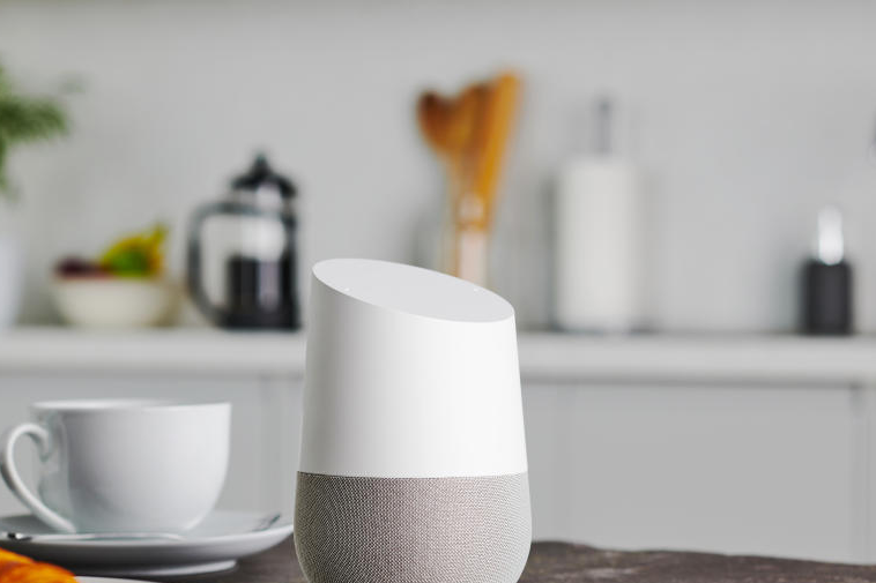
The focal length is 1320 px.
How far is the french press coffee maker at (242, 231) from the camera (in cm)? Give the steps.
Edges: (257, 154), (259, 330)
True size: about 32.1 cm
Size in the image = sqrt((259 - 257)^2 + (330 - 154)^2) = 176 px
Depth = focal length * true size / size in the image = 1320 * 32.1 / 176 = 240.8 cm
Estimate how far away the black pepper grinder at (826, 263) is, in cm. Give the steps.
Edges: (827, 206), (826, 335)
True size: about 24.0 cm
Size in the image = sqrt((827 - 826)^2 + (335 - 206)^2) = 129 px
Depth = focal length * true size / size in the image = 1320 * 24.0 / 129 = 245.6 cm
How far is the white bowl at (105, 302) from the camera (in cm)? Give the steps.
Edges: (53, 302), (176, 302)
True size: about 23.1 cm
Size in the image = 176 - 53 = 123 px
Depth = focal length * true size / size in the image = 1320 * 23.1 / 123 = 247.9 cm
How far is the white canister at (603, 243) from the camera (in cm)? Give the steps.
Edges: (598, 154), (598, 331)
True size: about 32.9 cm
Size in the image = 331 - 154 = 177 px
Depth = focal length * true size / size in the image = 1320 * 32.9 / 177 = 245.4 cm
